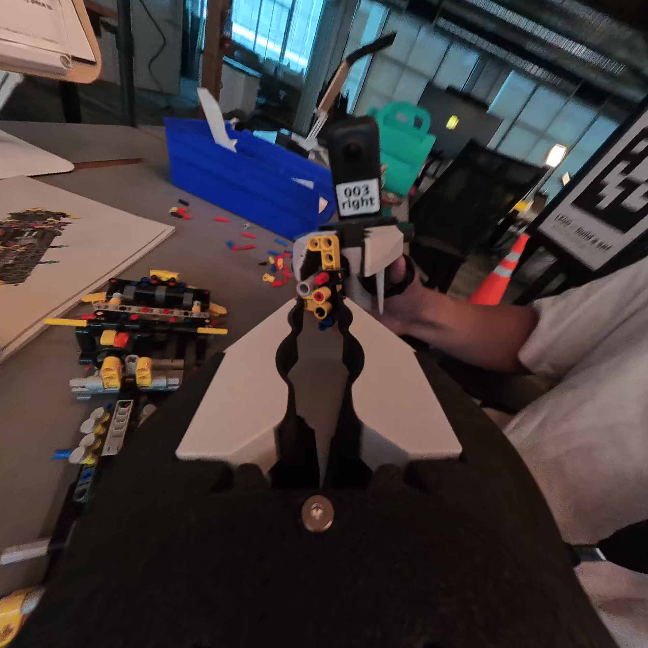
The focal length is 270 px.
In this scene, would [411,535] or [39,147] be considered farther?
[39,147]

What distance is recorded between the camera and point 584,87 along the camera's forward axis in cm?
459.0

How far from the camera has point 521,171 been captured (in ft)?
3.349

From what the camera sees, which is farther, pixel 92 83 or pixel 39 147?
pixel 92 83

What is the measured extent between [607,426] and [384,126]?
1.293 meters

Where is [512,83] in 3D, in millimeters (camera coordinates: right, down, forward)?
(3454, -4421, 4991)

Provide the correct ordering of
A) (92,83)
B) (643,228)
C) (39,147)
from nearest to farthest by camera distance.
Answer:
1. (39,147)
2. (643,228)
3. (92,83)

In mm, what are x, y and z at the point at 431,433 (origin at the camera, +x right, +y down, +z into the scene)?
(27, 28, 68)

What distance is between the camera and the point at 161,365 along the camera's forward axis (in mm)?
207

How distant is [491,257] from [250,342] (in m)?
4.906

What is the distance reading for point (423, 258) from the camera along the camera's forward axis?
1170 millimetres

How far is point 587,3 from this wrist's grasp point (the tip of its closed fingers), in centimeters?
617.2

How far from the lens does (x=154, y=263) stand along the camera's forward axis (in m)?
0.327

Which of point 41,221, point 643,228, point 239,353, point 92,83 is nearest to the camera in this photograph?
point 239,353

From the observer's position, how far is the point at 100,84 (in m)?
3.356

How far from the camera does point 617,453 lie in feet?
0.694

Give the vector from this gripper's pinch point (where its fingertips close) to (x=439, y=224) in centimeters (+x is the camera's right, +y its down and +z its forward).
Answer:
(51.8, -43.0, 106.6)

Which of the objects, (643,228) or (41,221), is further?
(643,228)

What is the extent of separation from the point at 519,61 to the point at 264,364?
720.7 centimetres

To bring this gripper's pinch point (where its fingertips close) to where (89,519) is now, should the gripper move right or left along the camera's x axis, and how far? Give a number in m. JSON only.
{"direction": "left", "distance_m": 0.045}

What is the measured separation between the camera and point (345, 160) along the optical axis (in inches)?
9.49

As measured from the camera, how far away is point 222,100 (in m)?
4.285

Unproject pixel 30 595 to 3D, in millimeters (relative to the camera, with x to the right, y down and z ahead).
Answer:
(-123, 114, 114)

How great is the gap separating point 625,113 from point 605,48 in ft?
4.564

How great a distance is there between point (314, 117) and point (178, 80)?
15.462ft

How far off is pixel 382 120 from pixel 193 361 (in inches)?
51.29

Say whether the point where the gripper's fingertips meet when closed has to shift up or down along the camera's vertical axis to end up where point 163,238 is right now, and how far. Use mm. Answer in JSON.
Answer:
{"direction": "up", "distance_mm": 101}
